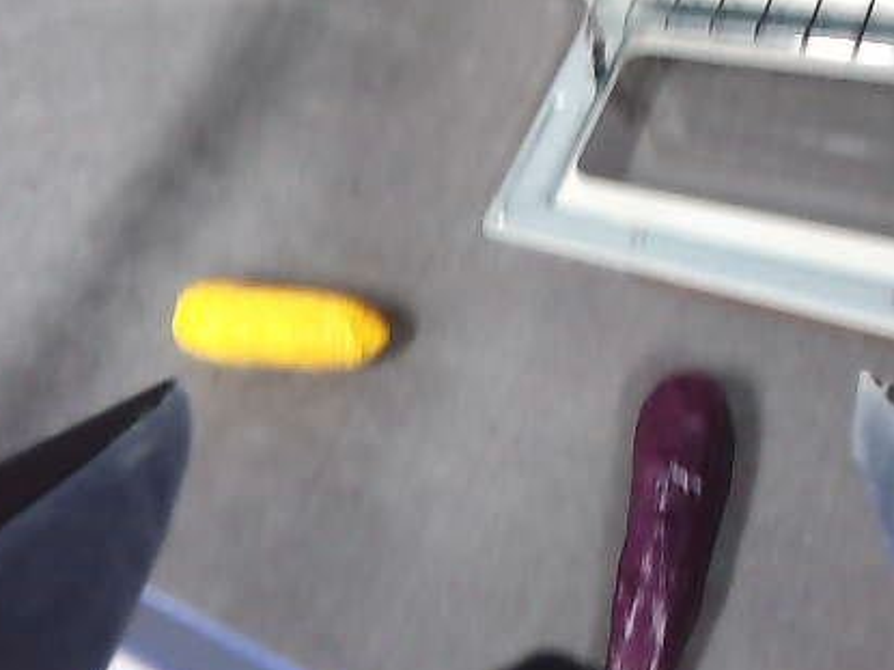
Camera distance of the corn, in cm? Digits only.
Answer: 50.8
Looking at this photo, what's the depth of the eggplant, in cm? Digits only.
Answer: 39.7
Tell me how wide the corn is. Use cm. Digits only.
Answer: 4.5
